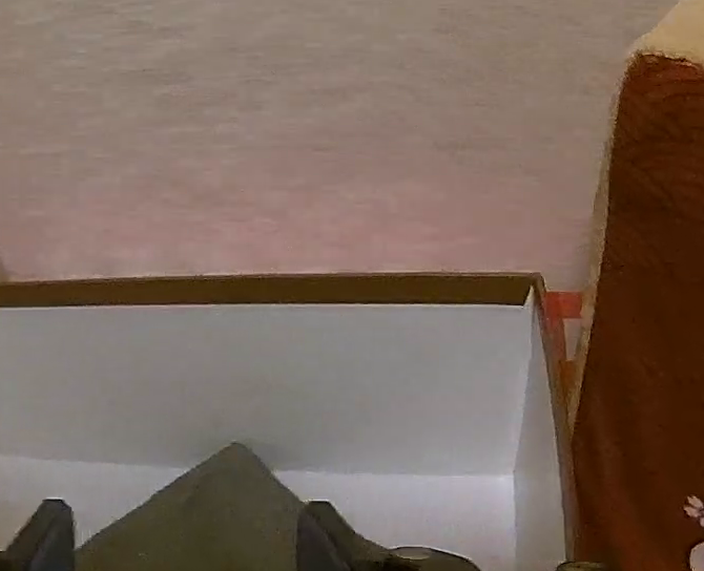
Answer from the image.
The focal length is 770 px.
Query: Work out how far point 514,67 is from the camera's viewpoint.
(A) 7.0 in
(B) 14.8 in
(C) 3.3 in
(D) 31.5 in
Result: B
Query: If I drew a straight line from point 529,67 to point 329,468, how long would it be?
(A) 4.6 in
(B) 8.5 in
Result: B
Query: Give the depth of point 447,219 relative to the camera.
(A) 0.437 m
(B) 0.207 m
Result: A
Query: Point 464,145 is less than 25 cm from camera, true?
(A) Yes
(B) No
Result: B
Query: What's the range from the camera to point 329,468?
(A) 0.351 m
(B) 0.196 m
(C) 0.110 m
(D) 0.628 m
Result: A
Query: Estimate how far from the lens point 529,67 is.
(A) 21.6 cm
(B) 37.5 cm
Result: B
